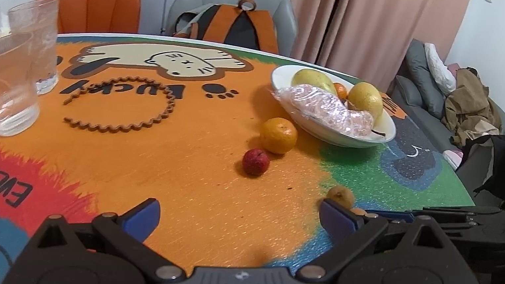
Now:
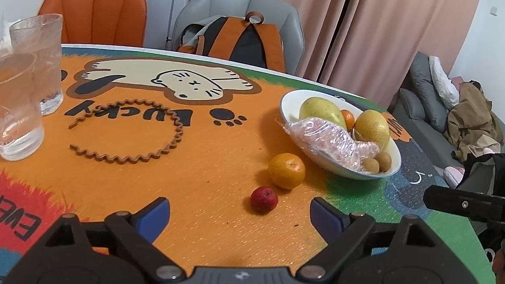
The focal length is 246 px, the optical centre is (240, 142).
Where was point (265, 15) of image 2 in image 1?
[258, 2]
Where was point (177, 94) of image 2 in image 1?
[170, 72]
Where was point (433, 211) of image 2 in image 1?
[432, 183]
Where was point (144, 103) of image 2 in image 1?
[138, 80]
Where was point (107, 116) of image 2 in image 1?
[101, 92]
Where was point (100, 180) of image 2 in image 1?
[93, 147]
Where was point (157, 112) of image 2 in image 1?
[150, 88]
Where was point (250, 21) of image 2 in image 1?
[243, 8]
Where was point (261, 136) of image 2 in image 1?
[253, 107]
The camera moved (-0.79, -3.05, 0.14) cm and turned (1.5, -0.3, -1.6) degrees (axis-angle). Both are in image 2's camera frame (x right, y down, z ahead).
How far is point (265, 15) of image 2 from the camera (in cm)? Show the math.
In image 1: (258, 2)
Lens distortion: too large to triangulate
Estimated depth ~ 83.2 cm
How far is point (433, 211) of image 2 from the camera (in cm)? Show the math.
In image 1: (432, 183)
Lens distortion: too large to triangulate
Estimated depth ~ 29.7 cm
